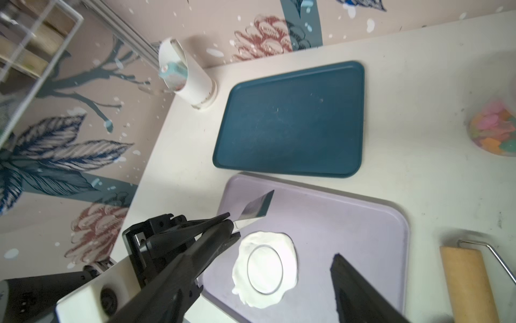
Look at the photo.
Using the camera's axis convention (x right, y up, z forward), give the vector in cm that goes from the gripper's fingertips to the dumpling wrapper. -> (1.3, -15.8, 27.4)
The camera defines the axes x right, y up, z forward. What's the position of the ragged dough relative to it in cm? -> (6.0, -16.6, 36.1)
